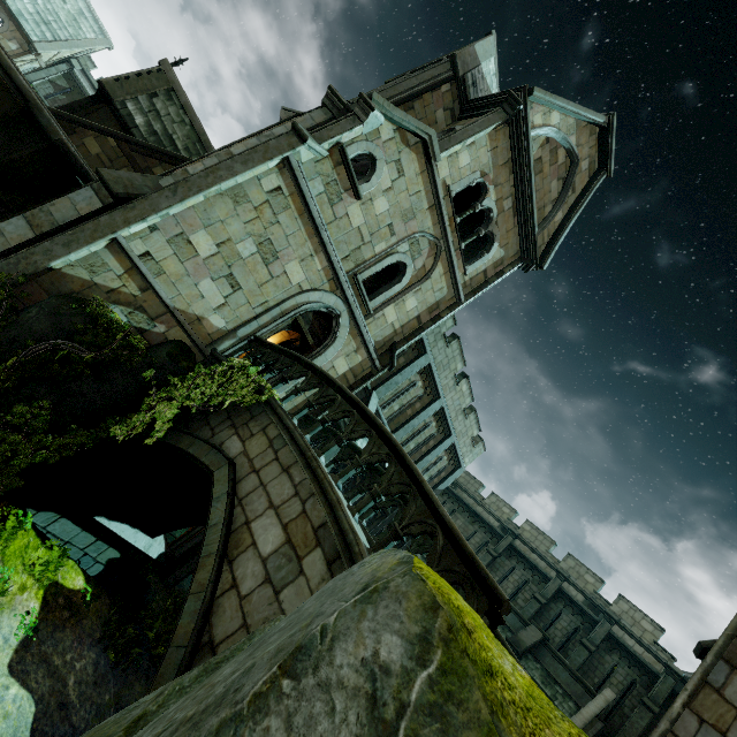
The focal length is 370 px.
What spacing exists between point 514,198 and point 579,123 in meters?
3.83

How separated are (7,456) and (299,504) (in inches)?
266

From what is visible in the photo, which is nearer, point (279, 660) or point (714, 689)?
point (279, 660)

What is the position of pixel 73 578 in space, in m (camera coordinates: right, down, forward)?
(-7.38, 5.25, 9.21)

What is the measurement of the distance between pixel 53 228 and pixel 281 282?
5461mm

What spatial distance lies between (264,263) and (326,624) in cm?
1004

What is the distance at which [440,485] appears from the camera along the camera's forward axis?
2344 centimetres

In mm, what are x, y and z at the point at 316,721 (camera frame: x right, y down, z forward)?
(-154, 1038, 1084)

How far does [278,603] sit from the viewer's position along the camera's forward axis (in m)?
4.38

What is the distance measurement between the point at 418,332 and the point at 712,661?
439 inches

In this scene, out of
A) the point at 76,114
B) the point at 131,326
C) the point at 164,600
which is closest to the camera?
the point at 131,326

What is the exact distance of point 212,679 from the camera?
5.24ft

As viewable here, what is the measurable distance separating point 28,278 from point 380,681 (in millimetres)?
10134

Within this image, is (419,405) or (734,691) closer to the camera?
(734,691)

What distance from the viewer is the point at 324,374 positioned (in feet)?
25.8

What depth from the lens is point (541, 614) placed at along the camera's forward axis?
21.0 m

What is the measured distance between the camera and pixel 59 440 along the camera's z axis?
7.97 meters

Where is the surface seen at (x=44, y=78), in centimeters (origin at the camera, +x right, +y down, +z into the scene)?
(-2925, -2613, 3325)

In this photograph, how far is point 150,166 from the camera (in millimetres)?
16203

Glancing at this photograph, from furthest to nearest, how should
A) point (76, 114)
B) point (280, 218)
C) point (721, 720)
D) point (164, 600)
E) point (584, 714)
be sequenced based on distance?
point (76, 114) → point (584, 714) → point (164, 600) → point (280, 218) → point (721, 720)

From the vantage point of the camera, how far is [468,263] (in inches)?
575

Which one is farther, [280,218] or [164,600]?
[164,600]

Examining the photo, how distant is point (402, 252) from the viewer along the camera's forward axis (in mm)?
12805
